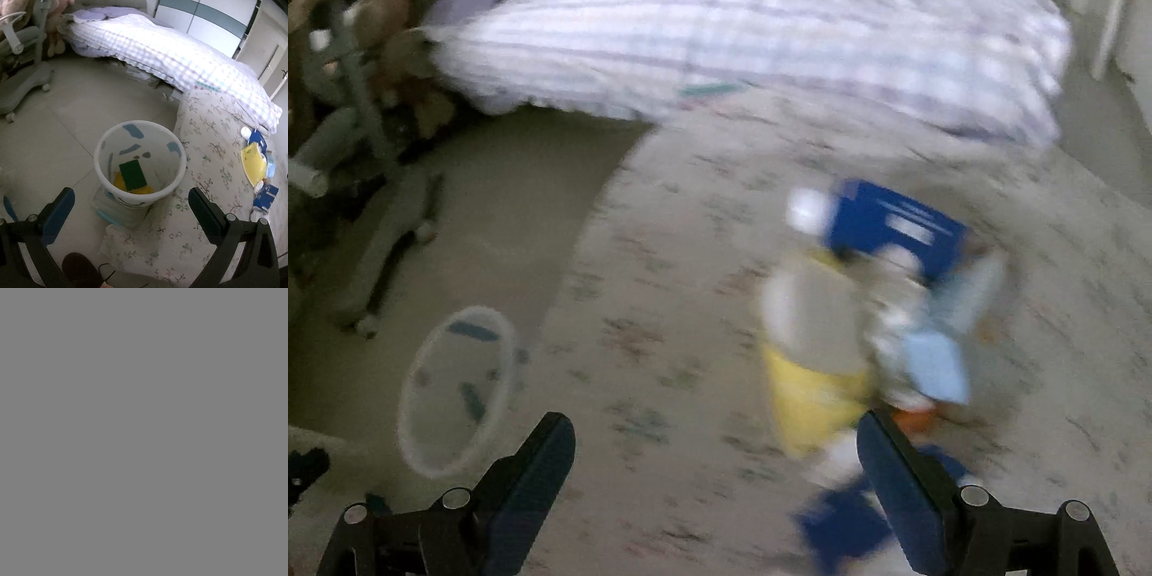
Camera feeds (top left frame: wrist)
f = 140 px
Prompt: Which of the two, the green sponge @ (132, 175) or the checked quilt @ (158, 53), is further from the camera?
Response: checked quilt

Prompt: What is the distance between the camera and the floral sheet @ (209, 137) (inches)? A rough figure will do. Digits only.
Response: 13

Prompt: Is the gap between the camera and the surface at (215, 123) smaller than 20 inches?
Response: yes

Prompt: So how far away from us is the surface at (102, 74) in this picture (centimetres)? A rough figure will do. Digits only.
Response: 93

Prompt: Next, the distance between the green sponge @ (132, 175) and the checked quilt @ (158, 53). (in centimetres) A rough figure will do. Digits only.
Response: 57

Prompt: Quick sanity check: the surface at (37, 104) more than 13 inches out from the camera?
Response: yes

